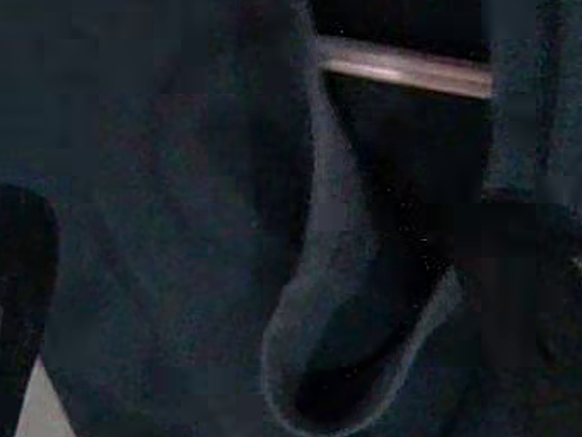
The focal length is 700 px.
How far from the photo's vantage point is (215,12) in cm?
14.3

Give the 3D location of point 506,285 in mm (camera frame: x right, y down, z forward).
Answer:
(26, 8, 90)

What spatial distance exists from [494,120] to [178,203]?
0.083 meters

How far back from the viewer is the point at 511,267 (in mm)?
89

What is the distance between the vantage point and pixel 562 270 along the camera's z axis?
78 millimetres

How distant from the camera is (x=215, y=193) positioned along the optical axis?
0.170m

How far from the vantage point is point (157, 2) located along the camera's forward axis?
147 mm

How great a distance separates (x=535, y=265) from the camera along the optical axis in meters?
0.083

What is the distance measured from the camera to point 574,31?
0.112 m

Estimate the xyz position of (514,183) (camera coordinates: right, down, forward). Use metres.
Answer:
(0.040, -0.006, 0.129)

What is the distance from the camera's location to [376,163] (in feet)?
0.479

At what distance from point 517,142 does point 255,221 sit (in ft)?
0.220

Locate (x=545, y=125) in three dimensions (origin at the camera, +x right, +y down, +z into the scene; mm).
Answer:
(43, -16, 123)

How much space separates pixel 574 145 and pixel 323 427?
0.262ft

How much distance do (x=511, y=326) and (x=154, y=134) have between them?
0.104 meters

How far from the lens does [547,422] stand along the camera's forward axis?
82 millimetres
